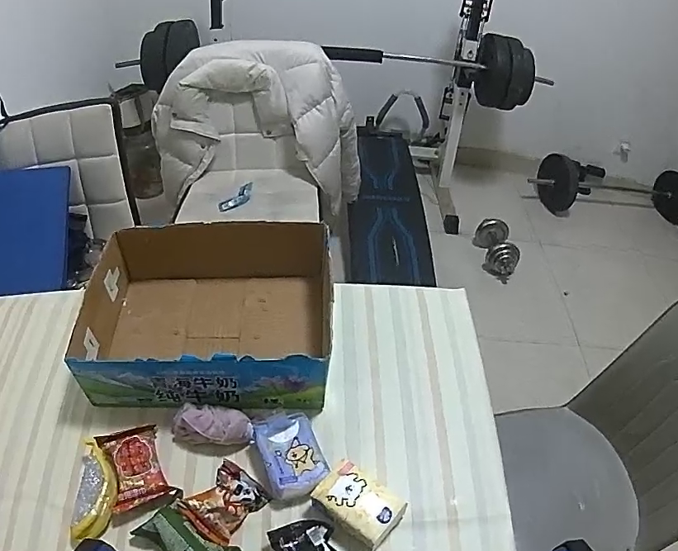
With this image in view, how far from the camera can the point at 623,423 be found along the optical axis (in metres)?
0.909

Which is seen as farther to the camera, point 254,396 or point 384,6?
point 384,6

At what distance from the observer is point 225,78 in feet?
4.620

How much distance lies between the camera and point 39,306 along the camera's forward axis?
77.5cm

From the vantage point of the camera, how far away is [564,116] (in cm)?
228.6

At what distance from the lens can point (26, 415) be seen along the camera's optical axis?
0.622 meters

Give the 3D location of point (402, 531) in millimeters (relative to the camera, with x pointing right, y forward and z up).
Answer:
(76, 536, -293)

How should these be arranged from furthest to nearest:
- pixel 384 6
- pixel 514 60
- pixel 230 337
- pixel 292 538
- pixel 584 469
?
pixel 384 6, pixel 514 60, pixel 584 469, pixel 230 337, pixel 292 538

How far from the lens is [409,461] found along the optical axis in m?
0.606

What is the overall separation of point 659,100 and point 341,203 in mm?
1783

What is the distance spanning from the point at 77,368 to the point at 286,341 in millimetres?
295

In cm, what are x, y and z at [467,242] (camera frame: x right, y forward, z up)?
(52.2, 205.5, 14.7)

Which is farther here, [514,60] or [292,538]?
[514,60]

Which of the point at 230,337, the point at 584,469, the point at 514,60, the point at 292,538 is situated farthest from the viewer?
the point at 514,60

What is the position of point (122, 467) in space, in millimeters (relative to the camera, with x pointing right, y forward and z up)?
(-263, 544, -220)

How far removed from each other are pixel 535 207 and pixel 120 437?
7.096 ft

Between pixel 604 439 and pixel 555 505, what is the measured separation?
0.700 ft

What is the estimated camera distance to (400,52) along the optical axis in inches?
83.20

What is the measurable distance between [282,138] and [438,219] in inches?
33.89

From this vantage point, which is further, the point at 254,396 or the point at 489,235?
the point at 489,235

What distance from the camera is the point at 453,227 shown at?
6.874 ft

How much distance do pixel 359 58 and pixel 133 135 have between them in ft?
3.287

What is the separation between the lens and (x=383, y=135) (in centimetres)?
222.2
